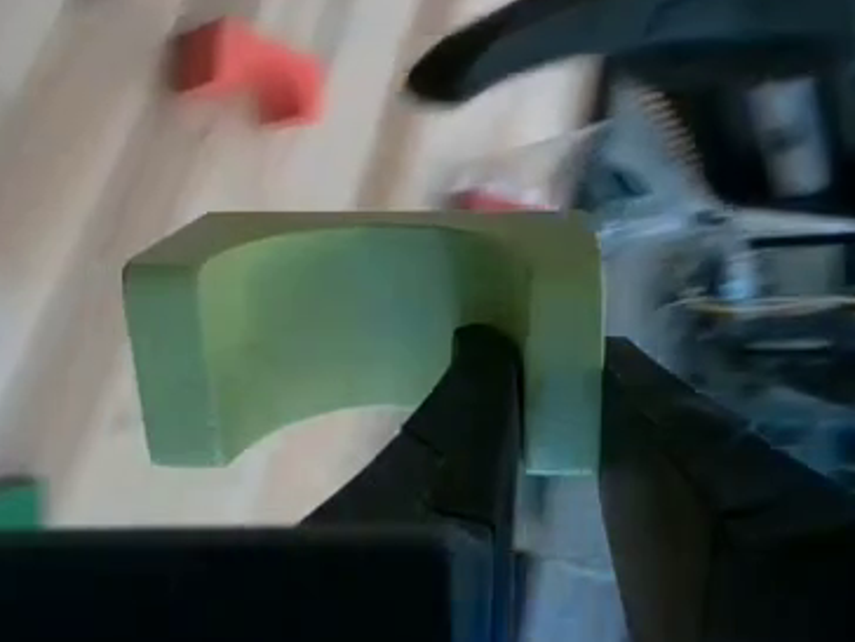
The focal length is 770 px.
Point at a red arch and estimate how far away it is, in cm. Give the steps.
Location: (240, 64)
Edges: (172, 41), (322, 100)
Span in the image = sqrt((322 - 172)^2 + (100 - 41)^2) = 161 px
Actual span: about 7.2 cm
Distance from the camera = focal length * actual span / span in the image = 770 * 7.2 / 161 = 34.4 cm
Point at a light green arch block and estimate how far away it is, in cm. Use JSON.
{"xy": [348, 332], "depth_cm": 12.5}
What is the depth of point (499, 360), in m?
0.095
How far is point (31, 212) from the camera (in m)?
0.288
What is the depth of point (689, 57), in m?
0.143
